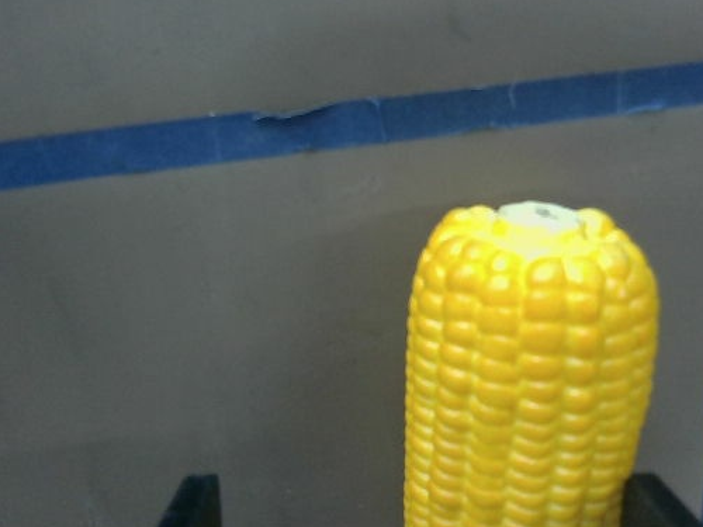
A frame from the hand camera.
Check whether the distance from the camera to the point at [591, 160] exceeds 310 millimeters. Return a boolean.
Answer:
False
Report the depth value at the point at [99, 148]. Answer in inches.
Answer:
5.4 inches.
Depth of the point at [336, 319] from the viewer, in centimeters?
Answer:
15.8 centimeters.
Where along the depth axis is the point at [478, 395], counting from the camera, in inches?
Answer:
5.0 inches.
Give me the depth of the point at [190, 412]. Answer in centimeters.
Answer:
16.3 centimeters.
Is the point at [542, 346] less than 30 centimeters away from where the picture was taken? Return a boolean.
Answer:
True
